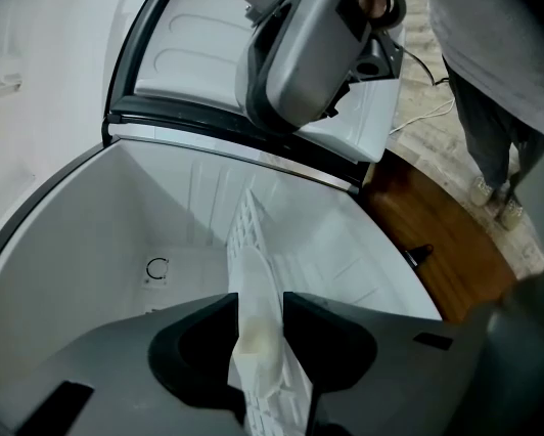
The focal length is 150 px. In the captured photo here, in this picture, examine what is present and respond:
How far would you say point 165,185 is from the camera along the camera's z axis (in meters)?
0.201

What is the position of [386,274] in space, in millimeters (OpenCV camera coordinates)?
(211, 103, 242)

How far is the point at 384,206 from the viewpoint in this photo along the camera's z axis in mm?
334

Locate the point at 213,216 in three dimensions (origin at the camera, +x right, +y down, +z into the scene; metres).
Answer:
(-0.105, -0.003, 0.263)

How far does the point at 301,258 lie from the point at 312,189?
22.3 centimetres

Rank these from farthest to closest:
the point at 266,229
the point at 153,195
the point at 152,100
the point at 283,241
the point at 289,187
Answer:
the point at 283,241 > the point at 266,229 > the point at 289,187 > the point at 153,195 > the point at 152,100

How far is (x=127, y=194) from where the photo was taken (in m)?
0.175

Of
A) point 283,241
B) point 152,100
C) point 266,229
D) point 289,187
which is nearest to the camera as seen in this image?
point 152,100

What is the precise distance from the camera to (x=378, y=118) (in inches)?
11.06

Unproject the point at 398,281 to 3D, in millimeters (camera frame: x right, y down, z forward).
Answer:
(222, 110, 219)

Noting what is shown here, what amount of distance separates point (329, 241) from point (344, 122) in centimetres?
28.0

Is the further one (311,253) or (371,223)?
(311,253)

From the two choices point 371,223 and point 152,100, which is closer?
point 152,100

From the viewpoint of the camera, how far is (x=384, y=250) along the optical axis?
26.0 centimetres

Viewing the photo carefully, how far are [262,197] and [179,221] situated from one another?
15.7cm

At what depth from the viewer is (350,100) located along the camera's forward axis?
0.259 m

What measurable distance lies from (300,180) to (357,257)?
205mm

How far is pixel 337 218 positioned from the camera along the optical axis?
377 millimetres

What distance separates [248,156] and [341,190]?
0.812ft

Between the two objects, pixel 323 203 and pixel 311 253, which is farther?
pixel 311 253

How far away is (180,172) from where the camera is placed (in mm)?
196

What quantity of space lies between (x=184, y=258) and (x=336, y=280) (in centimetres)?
34.8

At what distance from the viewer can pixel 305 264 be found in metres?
0.440
